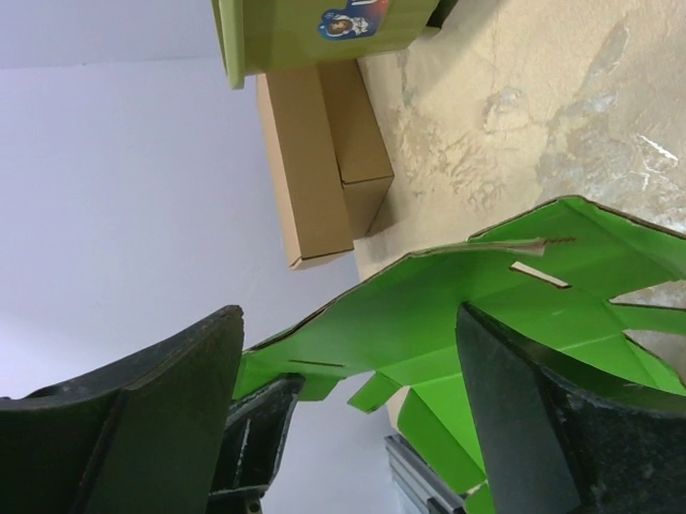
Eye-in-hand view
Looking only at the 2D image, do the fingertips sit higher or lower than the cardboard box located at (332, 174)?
Lower

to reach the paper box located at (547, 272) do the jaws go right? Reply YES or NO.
YES

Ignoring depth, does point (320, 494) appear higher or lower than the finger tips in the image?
Lower

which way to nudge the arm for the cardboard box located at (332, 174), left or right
Left

